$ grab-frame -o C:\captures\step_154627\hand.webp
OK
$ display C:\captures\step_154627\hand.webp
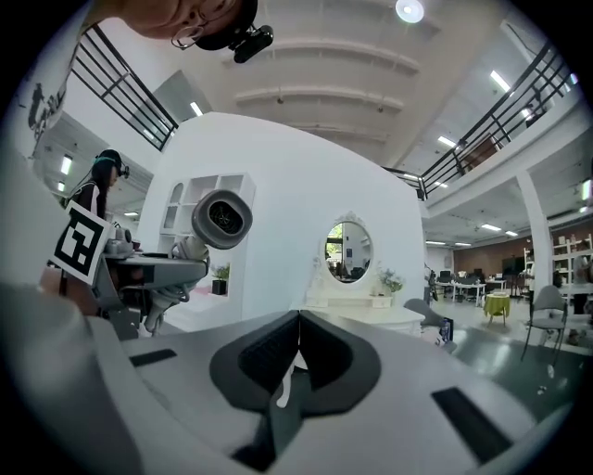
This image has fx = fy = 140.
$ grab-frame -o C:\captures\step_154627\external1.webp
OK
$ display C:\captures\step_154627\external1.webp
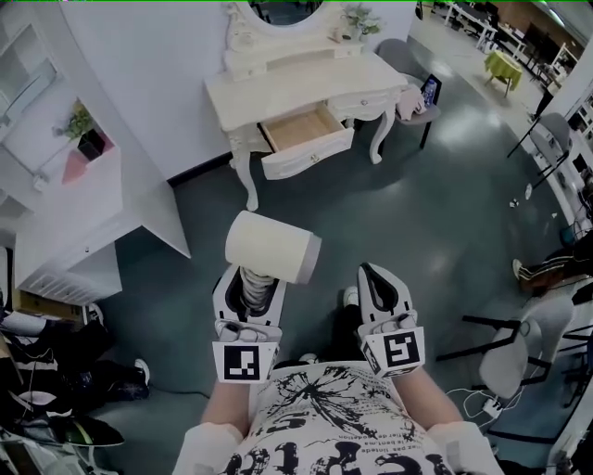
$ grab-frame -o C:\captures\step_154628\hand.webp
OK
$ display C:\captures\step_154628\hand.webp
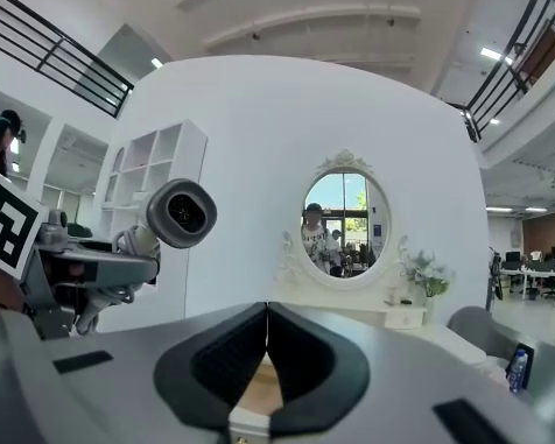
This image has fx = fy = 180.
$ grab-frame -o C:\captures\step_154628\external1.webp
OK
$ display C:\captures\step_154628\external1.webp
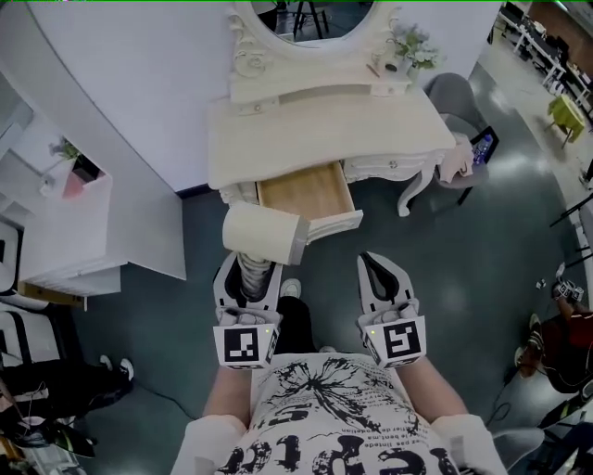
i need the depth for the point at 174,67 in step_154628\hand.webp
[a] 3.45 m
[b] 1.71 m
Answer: [b]
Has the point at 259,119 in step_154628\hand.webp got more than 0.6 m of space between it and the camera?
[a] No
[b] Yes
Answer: [b]
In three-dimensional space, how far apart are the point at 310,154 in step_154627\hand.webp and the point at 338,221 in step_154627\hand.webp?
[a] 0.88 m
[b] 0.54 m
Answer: [a]
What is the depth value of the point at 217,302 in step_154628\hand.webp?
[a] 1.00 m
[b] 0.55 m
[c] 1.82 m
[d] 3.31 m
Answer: [a]
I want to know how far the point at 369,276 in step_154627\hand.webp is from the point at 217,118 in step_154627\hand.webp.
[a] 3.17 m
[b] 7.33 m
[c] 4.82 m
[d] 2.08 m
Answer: [a]
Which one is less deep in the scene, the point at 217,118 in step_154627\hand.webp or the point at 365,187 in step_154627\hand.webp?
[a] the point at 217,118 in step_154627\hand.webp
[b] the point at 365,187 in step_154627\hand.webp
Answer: [b]
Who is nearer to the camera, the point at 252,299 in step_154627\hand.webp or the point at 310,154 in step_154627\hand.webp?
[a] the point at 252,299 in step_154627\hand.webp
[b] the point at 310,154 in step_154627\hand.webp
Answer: [a]
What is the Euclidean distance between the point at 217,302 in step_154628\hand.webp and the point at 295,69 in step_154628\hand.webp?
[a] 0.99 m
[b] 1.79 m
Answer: [b]
